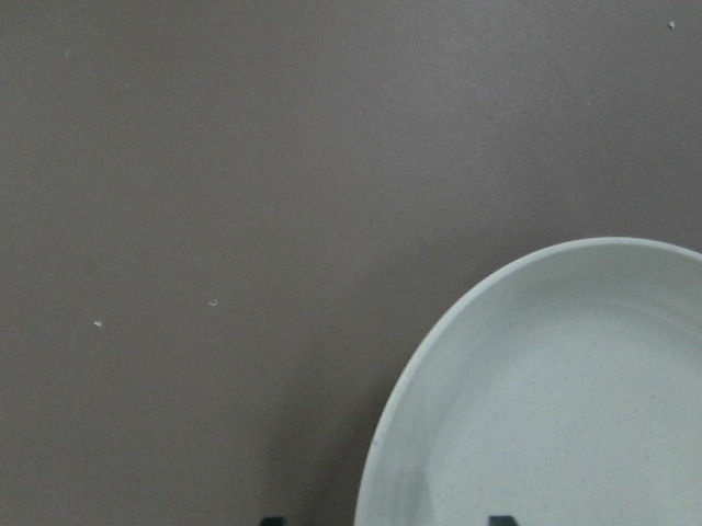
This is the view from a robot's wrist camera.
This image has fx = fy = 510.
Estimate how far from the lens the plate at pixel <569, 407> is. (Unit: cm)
about 18.0 cm

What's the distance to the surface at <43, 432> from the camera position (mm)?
about 155 mm

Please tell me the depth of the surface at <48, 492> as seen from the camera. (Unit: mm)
about 151 mm

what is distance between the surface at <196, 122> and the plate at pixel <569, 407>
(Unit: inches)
about 6.7 in

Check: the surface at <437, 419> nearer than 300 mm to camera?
yes

